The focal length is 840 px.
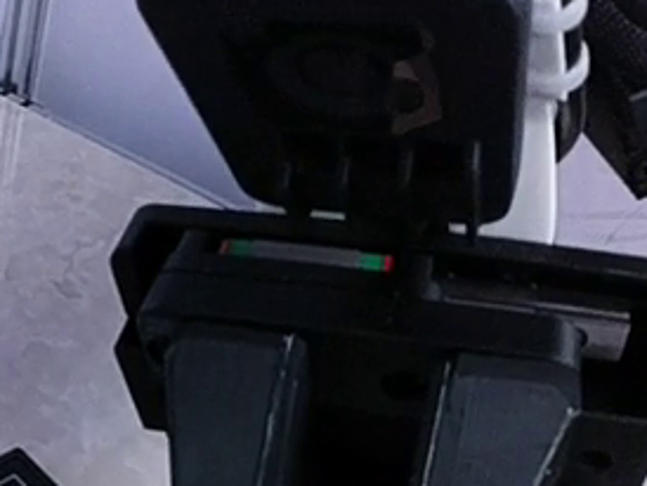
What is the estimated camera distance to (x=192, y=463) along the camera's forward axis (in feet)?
0.371

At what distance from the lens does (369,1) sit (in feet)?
0.231

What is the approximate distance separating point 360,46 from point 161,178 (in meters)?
0.627

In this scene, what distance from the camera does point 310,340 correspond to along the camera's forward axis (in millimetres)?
123

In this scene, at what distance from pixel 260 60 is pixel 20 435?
38.6 cm

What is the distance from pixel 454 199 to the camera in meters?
0.097

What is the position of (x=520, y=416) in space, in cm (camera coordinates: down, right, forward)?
(2.3, 2.7, 11.1)

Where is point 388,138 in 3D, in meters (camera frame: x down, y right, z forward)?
(-0.011, 0.007, 0.089)

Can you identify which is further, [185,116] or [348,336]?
[185,116]

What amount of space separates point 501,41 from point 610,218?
1.971ft

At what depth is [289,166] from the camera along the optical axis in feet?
0.318

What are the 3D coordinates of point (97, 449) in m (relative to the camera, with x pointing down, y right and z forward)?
(0.109, -0.120, 0.424)

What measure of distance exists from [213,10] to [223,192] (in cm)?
70.1

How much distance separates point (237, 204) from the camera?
0.759 meters

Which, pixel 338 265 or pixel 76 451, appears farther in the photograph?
pixel 76 451

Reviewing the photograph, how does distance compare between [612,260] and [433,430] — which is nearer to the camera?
[433,430]

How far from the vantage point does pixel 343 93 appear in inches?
3.29

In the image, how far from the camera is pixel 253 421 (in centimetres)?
11.5

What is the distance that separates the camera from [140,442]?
438mm

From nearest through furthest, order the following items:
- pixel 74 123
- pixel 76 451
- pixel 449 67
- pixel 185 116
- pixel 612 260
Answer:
pixel 449 67 → pixel 612 260 → pixel 76 451 → pixel 185 116 → pixel 74 123

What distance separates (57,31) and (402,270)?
2.387 feet

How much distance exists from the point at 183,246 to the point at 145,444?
32.4 centimetres

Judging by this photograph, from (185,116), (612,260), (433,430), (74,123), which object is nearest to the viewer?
(433,430)
